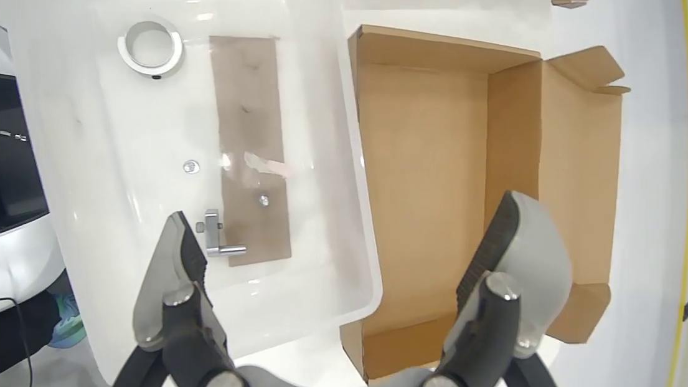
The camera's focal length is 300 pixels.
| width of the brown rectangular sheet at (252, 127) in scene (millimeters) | 58 |
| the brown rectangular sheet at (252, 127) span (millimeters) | 214 |
